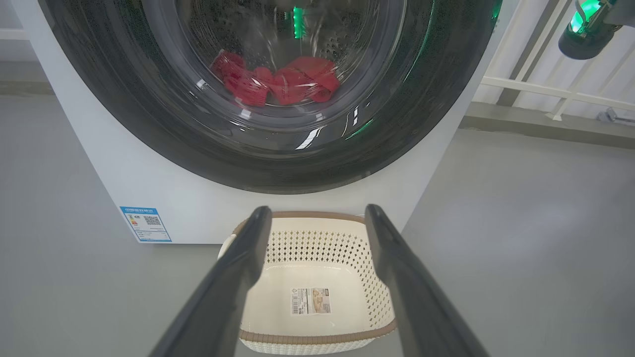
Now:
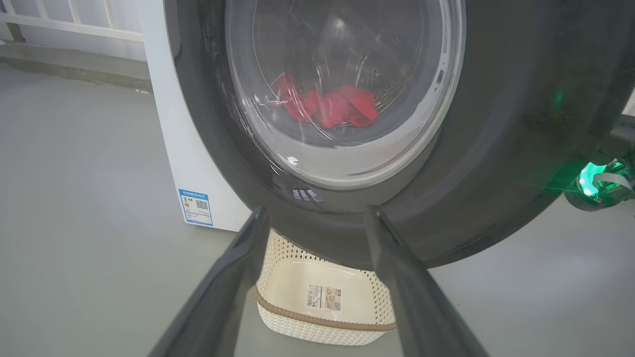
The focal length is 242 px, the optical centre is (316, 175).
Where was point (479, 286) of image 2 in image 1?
[470, 257]
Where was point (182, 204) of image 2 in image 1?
[129, 223]
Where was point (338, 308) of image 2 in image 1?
[328, 310]
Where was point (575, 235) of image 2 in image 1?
[551, 189]
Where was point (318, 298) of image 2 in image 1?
[304, 303]
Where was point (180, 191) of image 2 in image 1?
[123, 209]
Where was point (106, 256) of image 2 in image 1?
[49, 297]
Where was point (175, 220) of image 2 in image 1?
[129, 242]
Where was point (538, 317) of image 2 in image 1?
[530, 279]
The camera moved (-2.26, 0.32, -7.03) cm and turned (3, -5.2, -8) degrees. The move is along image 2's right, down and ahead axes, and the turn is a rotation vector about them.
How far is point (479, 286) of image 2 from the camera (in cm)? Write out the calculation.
Match in image 1: (470, 257)
Lens distortion: small
With the camera's turn undone = (470, 257) rotated by (-3, 5.2, 8) degrees = (491, 301)
Parallax in y = 301 - 286 = 15 px
Pixels from centre = 301 - 175 = 126 px
Depth = (focal length · move down - pixels from centre · move ahead) / parallax = (242 · 0.32 - 126 · (-7.03)) / 15 = (77.44 - (-885.78)) / 15 = 963.22 / 15 = 64.2 cm
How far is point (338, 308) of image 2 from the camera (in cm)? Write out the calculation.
Match in image 1: (328, 310)
Lens distortion: small
With the camera's turn undone = (328, 310) rotated by (-3, 5.2, 8) degrees = (330, 330)
Parallax in y = 330 - 308 = 22 px
Pixels from centre = 330 - 175 = 155 px
Depth = (focal length · move down - pixels from centre · move ahead) / parallax = (242 · 0.32 - 155 · (-7.03)) / 22 = (77.44 - (-1089.65)) / 22 = 1167.09 / 22 = 53.0 cm
